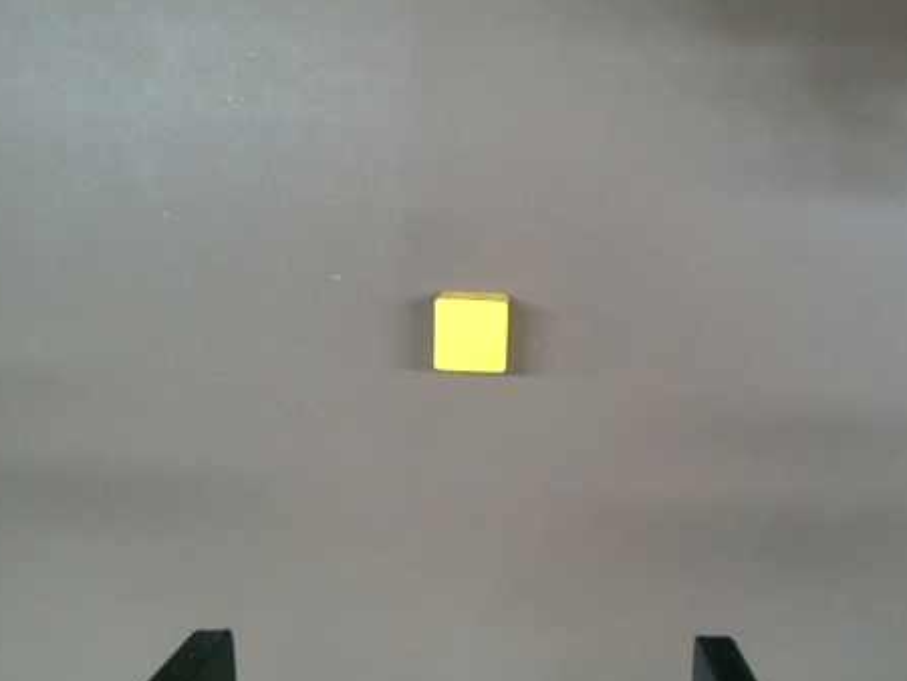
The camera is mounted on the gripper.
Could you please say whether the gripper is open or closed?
It is open.
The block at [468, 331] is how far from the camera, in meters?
From where the picture was taken, the block at [468, 331] is about 0.529 metres away.
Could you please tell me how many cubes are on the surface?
There is one cube on the surface.
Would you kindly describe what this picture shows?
A small yellow block sits on a plain greyish-brown surface, with two dark gripper fingertips visible at the bottom edge.
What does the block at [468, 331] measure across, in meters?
Edge to edge, the block at [468, 331] spans 0.053 metres.
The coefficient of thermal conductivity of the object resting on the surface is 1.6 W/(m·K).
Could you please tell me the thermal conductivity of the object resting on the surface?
Its thermal conductivity is 1.6 W/(m·K).
